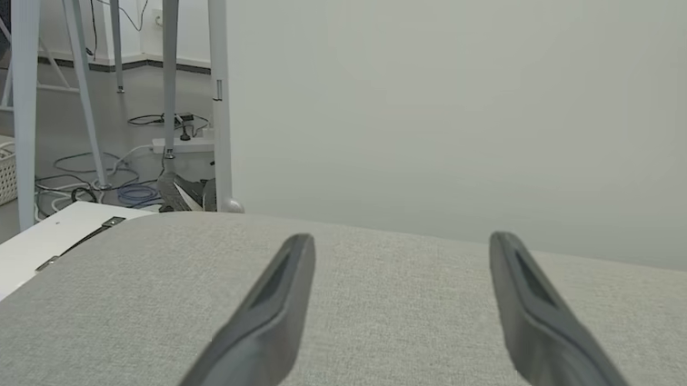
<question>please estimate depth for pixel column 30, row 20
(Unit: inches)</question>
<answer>I'd say 38.1 in.</answer>
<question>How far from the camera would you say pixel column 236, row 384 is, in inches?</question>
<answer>Estimated at 2.7 in.</answer>
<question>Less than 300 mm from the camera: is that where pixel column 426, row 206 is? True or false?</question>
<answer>False</answer>
